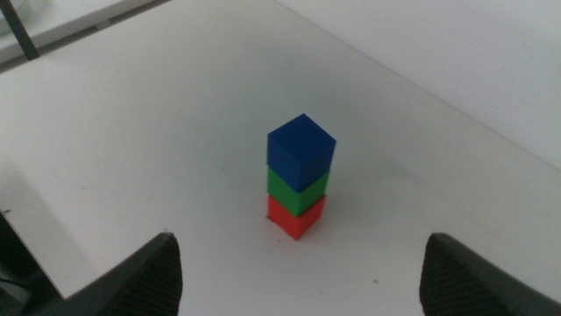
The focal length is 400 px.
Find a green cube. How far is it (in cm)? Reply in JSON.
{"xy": [296, 201], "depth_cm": 43.0}
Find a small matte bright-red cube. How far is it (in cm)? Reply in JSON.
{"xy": [294, 225], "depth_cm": 47.0}
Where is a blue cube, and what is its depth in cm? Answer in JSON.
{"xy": [301, 145], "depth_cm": 38.9}
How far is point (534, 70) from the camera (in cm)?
55.4
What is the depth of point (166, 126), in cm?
59.2
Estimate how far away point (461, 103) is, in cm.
66.0
